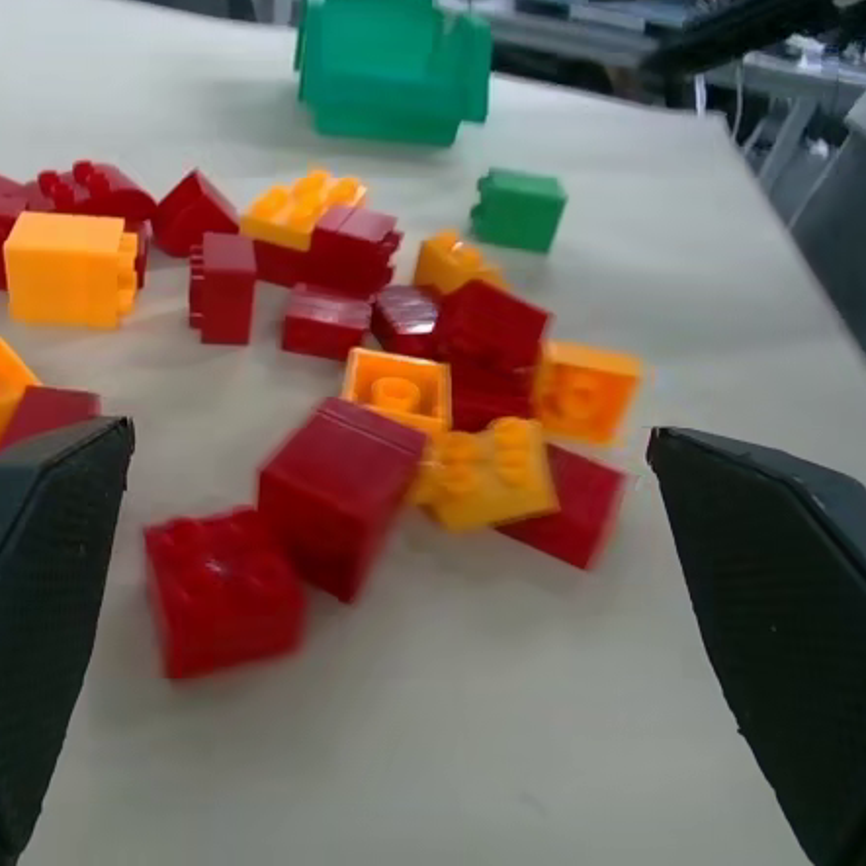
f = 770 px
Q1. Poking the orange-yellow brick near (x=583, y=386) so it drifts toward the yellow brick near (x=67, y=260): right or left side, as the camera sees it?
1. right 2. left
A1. 1. right

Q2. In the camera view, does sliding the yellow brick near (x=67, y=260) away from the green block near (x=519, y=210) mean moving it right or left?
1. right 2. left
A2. 2. left

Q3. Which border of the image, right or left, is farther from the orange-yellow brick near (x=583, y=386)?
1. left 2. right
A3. 1. left

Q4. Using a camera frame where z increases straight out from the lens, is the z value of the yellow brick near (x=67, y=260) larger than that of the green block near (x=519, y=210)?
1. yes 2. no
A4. 2. no

